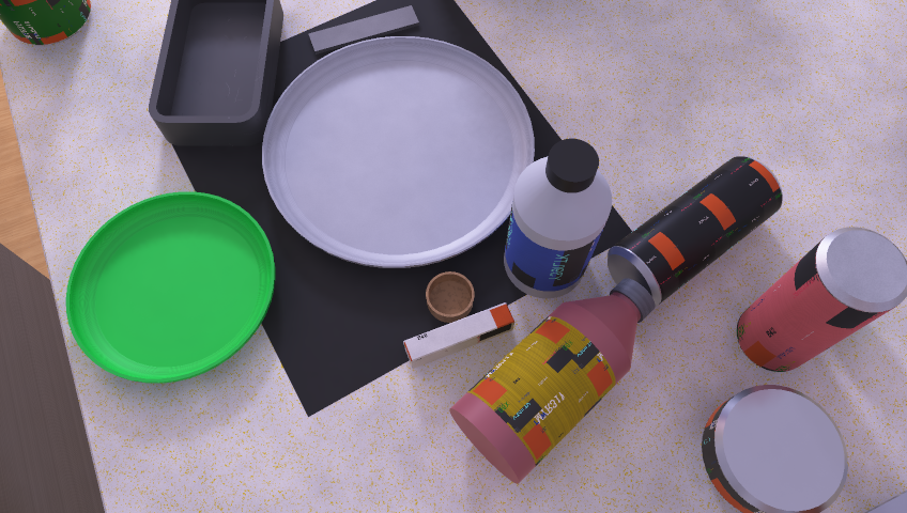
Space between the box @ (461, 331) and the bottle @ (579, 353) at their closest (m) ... 0.017 m
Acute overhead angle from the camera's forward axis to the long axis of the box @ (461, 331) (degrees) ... 68 degrees
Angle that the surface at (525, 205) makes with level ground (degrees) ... 57 degrees
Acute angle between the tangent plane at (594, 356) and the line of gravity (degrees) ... 69 degrees
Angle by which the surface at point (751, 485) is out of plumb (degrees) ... 89 degrees
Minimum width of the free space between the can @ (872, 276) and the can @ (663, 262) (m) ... 0.040 m
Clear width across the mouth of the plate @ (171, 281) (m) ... 0.147 m
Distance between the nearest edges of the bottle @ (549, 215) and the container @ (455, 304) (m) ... 0.031 m
